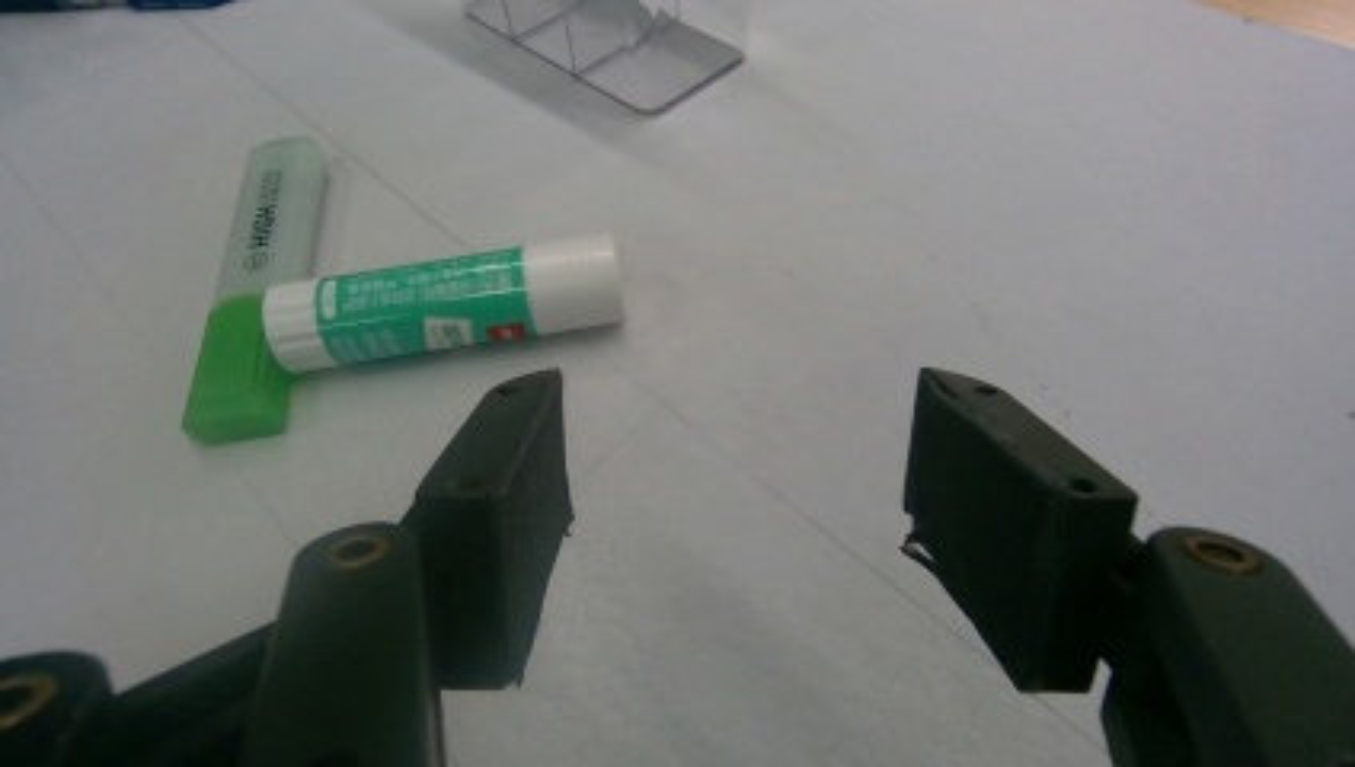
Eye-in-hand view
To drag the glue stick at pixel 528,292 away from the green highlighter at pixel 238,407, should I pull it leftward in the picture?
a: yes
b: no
b
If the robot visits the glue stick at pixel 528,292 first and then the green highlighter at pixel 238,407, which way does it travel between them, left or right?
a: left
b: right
a
